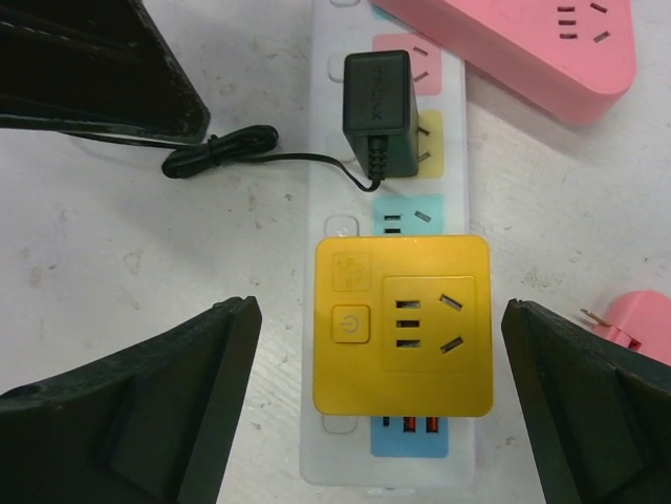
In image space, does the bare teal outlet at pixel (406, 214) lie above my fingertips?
Yes.

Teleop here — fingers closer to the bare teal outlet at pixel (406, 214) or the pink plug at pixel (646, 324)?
The bare teal outlet.

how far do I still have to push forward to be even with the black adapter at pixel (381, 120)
6.4 centimetres.

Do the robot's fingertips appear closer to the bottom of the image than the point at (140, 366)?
No.

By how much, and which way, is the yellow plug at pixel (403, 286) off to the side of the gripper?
Right 0.8 centimetres.

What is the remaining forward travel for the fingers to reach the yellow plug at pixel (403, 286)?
0.6 centimetres.

